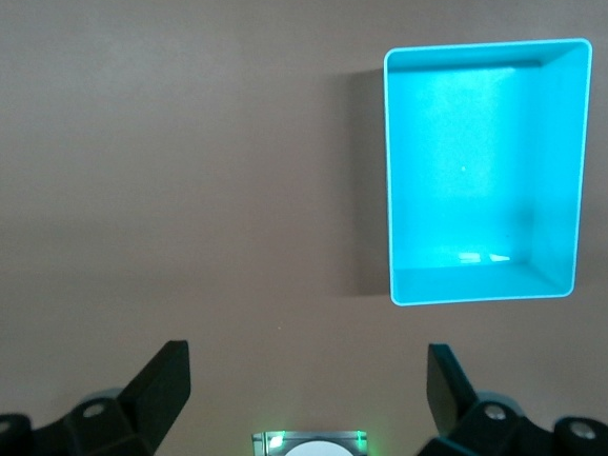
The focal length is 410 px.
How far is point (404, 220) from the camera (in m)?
0.62
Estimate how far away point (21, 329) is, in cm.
64.9
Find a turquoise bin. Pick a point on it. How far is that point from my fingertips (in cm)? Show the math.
Where the fingertips would meet: at (312, 353), depth ≈ 16.4 cm
Turquoise bin: at (487, 118), depth ≈ 58.4 cm
Ahead = object depth - fingertip depth = 58.4 - 16.4 = 42.0 cm
Right of the fingertips ≈ 22.4 cm
Down from the fingertips ≈ -18.4 cm
Distance = sqrt(ahead^2 + right^2 + down^2) = sqrt(42.0^2 + 22.4^2 + (-18.4)^2) = 51.0 cm
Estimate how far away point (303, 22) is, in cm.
55.5
